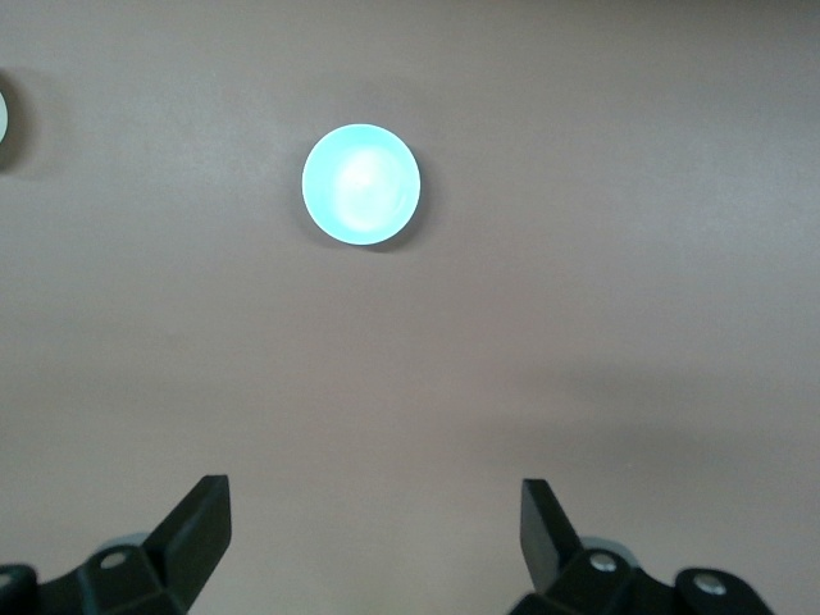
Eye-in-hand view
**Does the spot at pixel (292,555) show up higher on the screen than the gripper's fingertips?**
no

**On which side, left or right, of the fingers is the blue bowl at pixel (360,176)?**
left

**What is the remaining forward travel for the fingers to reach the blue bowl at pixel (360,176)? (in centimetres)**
39.4

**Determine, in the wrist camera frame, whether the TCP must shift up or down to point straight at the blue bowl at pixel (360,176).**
up

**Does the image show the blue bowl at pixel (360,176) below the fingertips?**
no

